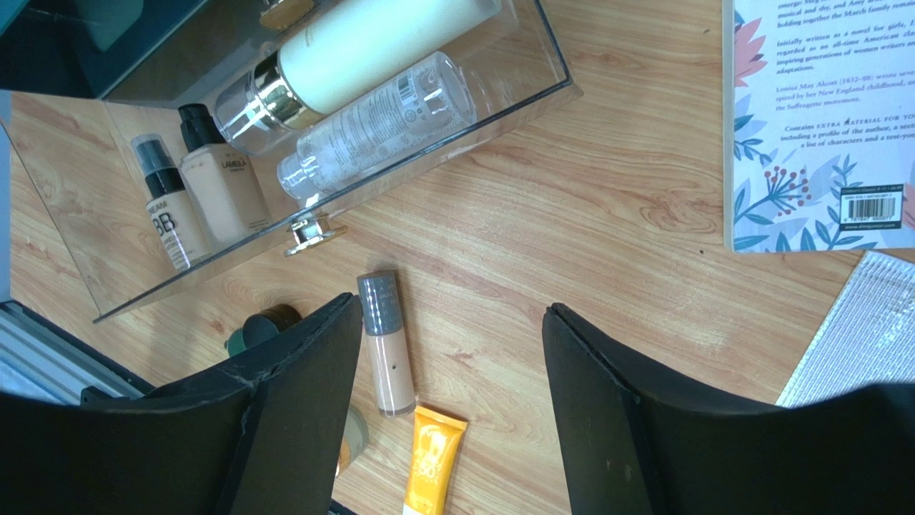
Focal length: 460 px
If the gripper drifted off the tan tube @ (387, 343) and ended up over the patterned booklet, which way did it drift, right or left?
Right.
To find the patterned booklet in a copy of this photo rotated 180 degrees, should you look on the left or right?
Left.
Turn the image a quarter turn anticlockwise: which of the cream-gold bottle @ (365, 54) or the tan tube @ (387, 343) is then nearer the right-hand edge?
The tan tube.
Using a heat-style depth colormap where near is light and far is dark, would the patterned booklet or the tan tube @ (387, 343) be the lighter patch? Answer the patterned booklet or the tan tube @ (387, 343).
The patterned booklet.
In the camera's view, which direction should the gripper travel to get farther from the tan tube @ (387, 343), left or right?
Right.
